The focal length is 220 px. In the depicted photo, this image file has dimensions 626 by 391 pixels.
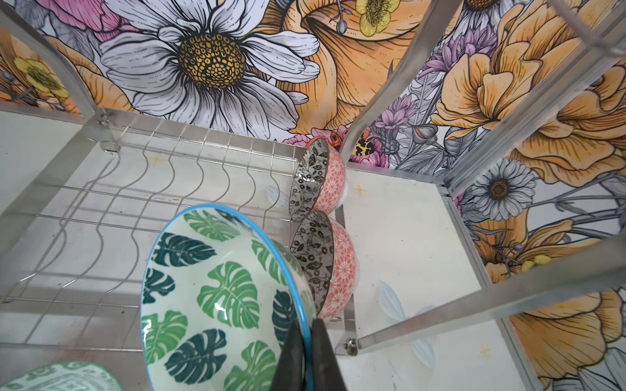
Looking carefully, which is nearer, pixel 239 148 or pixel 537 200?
pixel 239 148

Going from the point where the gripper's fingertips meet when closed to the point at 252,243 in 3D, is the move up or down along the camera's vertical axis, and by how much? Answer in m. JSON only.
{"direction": "up", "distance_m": 0.028}

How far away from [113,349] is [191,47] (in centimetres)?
38.3

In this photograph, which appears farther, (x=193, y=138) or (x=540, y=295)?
(x=193, y=138)

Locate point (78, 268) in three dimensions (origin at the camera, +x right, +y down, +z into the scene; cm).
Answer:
(-27.6, 6.9, 26.4)

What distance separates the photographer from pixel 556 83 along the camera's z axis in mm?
368

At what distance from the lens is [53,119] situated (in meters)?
0.38

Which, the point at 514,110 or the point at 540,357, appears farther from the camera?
the point at 514,110

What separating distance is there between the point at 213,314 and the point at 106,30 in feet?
1.35

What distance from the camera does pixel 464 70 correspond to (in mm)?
367

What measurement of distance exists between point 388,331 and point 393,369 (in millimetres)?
155

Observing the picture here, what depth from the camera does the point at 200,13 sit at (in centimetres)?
30.2

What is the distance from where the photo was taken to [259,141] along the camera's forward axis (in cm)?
38.5

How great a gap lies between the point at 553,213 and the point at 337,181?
15.81 inches

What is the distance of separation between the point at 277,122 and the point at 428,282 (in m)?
0.39

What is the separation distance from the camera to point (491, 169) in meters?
0.48

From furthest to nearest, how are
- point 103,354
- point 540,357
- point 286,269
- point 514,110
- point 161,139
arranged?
1. point 514,110
2. point 540,357
3. point 161,139
4. point 103,354
5. point 286,269

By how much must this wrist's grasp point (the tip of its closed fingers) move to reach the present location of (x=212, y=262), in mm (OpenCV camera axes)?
(-64, -15, 58)

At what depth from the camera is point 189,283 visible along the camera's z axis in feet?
0.49

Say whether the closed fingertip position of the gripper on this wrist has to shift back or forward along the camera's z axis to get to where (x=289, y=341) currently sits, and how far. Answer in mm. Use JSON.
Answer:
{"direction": "back", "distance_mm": 19}

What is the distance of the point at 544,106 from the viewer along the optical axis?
389 mm

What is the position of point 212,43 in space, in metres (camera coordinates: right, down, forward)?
(-0.141, -0.231, 0.329)

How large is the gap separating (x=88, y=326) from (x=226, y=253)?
221mm

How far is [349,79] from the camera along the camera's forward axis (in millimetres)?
374

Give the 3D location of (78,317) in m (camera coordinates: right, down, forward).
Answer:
(-0.251, 0.113, 0.240)

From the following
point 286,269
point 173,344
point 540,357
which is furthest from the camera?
point 540,357

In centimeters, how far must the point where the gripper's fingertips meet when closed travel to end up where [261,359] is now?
7.0
